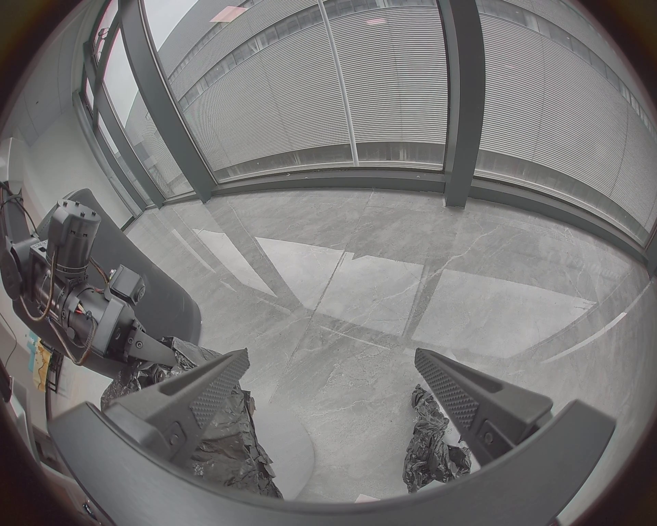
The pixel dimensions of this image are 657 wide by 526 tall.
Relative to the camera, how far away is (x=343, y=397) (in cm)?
25.7

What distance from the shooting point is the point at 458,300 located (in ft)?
1.007

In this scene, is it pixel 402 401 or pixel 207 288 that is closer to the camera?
pixel 402 401

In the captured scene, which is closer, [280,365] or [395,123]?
[280,365]

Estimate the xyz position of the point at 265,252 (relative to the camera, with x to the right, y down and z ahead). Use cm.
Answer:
(-19.6, -3.4, 54.9)

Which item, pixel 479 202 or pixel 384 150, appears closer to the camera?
pixel 479 202

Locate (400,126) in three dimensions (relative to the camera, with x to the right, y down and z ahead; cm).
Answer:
(26.1, -48.1, 49.8)

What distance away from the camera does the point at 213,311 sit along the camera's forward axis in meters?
0.446

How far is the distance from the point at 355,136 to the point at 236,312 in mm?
730

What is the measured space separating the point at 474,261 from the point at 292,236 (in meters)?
0.522

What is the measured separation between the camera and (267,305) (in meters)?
0.417

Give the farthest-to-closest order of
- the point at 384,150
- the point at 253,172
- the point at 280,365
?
the point at 253,172 > the point at 384,150 > the point at 280,365

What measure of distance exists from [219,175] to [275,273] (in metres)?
1.067

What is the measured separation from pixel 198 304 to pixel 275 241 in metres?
0.322

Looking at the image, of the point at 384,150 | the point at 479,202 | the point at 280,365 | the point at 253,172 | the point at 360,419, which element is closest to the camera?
the point at 360,419

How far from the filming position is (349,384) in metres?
0.269

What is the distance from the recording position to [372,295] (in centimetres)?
37.0

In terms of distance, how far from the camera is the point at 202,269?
1.925 ft

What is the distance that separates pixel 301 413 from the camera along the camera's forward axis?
0.251 metres

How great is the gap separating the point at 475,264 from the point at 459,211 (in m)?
0.220

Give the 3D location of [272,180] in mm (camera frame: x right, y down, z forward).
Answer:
(-285, -436, 853)

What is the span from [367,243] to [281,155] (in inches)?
26.21

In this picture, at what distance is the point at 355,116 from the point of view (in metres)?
0.533
